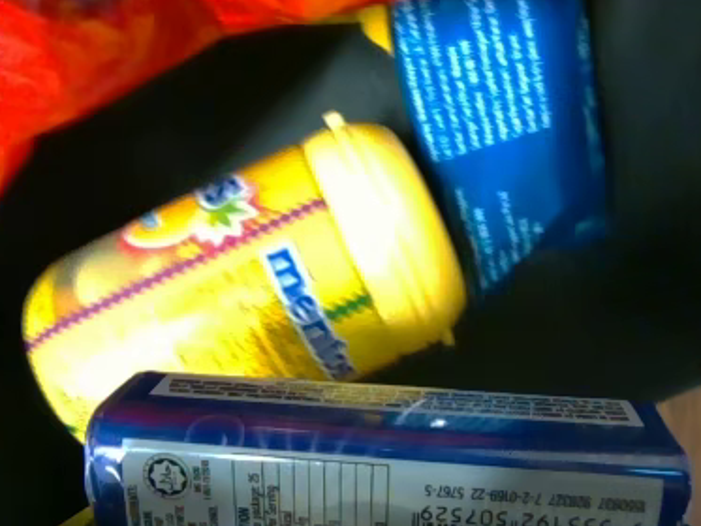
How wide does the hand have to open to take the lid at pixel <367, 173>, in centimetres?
2.1 centimetres
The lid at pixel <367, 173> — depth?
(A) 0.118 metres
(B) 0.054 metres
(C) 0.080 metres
A
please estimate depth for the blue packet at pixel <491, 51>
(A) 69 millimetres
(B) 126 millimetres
B
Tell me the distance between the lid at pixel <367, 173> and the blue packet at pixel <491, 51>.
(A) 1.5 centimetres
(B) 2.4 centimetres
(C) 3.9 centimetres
C
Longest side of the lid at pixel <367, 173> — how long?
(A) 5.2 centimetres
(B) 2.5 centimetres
A
